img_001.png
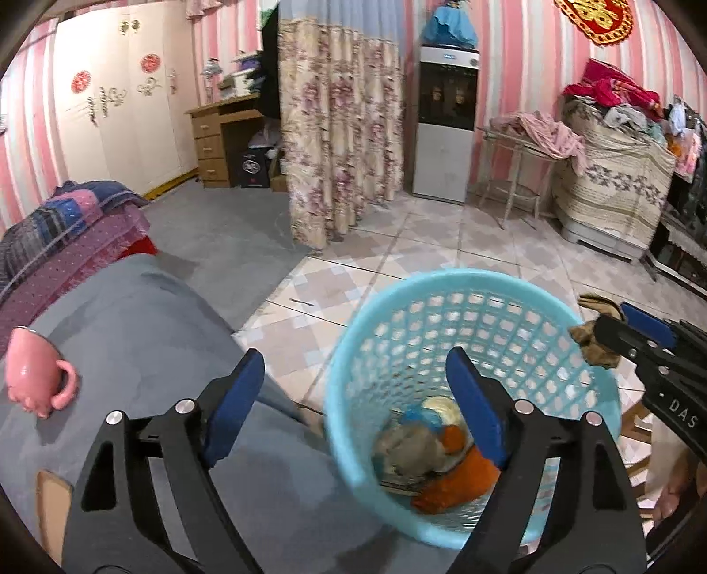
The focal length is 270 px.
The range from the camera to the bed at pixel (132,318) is 21.4 cm.
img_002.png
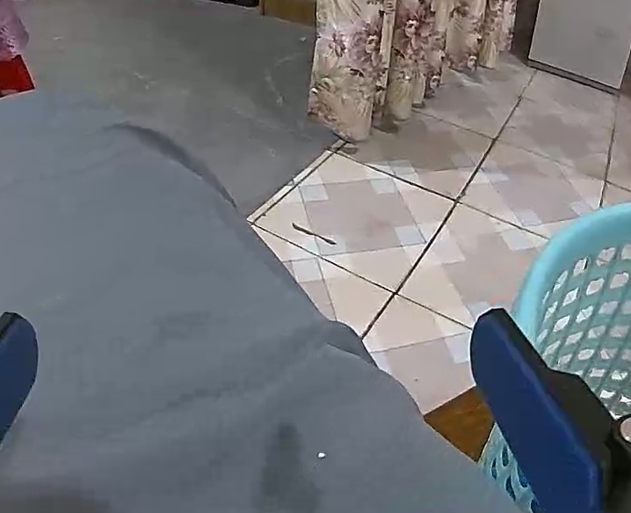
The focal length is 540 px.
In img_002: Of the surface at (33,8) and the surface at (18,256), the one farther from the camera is the surface at (33,8).
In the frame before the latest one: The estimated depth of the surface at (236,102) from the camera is 153.2 cm.
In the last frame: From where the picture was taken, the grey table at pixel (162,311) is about 23.3 cm away.
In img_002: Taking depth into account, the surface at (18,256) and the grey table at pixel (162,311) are 8.6 cm apart.
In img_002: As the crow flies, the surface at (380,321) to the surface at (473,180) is 45.6 cm.
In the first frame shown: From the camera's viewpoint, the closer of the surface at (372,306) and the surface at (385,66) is the surface at (372,306).
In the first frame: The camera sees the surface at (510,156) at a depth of 149.6 cm.
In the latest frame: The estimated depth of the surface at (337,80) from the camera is 106.4 cm.
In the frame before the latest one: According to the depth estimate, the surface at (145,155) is 176.9 cm from the camera.
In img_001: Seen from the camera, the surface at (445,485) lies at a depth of 23.9 cm.
